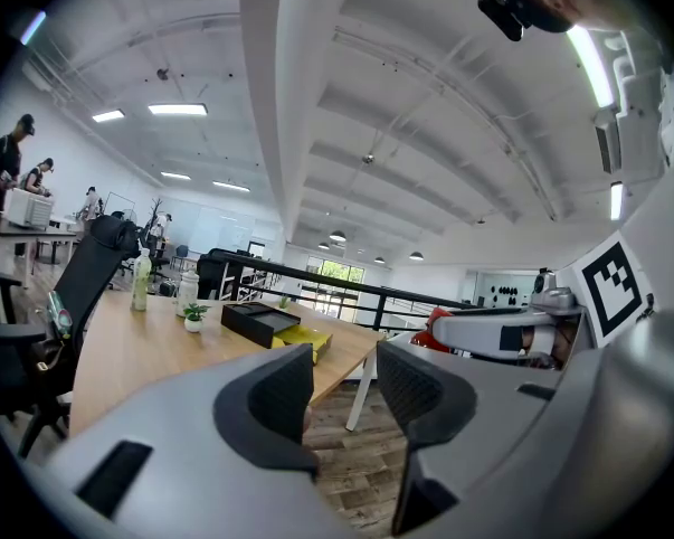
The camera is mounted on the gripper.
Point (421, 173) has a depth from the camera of 3245 millimetres.
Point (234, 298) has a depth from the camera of 1323 millimetres.
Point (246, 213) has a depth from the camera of 4782 millimetres.
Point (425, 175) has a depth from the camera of 3239 millimetres.
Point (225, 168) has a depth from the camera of 4160 millimetres.
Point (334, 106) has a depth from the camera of 1933 millimetres.
